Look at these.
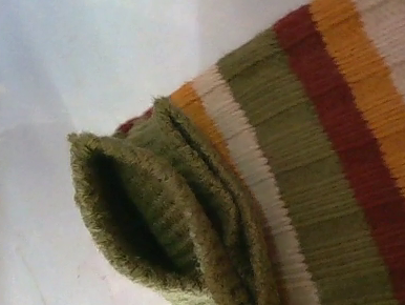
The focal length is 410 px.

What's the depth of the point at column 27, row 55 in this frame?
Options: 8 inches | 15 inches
8 inches
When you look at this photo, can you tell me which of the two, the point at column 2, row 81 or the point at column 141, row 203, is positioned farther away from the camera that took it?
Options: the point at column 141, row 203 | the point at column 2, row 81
the point at column 2, row 81
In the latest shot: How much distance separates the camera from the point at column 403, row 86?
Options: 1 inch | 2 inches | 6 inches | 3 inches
3 inches
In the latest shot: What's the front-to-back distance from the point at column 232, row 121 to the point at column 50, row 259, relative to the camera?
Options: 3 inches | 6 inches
3 inches
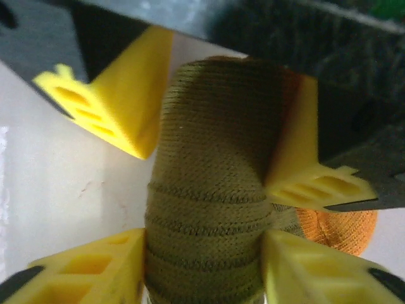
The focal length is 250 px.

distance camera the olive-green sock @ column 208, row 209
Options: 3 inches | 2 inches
3 inches
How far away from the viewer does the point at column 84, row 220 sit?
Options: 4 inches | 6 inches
4 inches
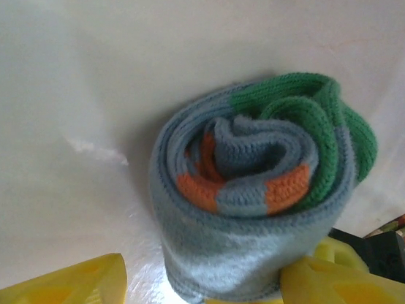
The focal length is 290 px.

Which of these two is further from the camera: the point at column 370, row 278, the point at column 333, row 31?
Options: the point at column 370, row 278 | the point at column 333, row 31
the point at column 333, row 31
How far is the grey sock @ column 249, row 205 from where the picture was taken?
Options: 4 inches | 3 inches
3 inches
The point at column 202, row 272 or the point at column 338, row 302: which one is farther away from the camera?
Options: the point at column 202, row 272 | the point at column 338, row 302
the point at column 202, row 272
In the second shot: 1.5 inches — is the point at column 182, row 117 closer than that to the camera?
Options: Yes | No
No
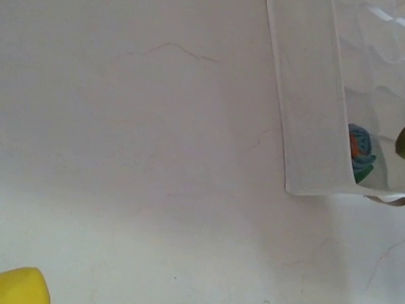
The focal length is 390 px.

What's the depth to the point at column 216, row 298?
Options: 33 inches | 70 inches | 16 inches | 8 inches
16 inches
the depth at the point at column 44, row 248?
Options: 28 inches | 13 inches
13 inches
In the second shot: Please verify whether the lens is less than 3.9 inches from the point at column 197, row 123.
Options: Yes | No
Yes
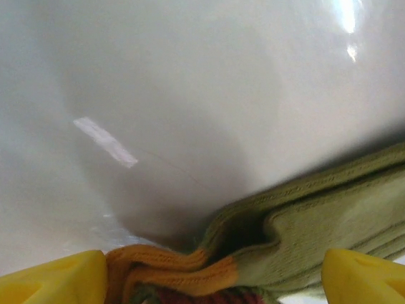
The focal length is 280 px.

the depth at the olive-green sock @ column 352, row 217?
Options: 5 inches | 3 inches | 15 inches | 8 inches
5 inches
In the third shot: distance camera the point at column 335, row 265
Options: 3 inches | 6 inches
3 inches
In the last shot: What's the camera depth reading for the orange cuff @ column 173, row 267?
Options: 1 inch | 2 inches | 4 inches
4 inches
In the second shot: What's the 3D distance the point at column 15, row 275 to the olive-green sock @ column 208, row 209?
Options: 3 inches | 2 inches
2 inches
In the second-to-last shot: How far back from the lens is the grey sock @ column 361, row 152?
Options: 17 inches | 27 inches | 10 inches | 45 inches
17 inches
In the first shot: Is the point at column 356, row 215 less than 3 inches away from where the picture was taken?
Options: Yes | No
No
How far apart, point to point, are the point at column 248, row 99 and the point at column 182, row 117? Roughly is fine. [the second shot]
1 inch
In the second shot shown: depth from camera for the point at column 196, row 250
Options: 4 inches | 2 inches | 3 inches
3 inches
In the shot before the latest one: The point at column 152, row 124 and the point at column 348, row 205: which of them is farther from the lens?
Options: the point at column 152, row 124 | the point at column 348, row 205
the point at column 348, row 205
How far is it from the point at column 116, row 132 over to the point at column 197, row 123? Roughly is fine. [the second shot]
1 inch
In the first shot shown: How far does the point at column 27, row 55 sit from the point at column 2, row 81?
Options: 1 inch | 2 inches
1 inch
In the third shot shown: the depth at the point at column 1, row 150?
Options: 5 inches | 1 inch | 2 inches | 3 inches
3 inches
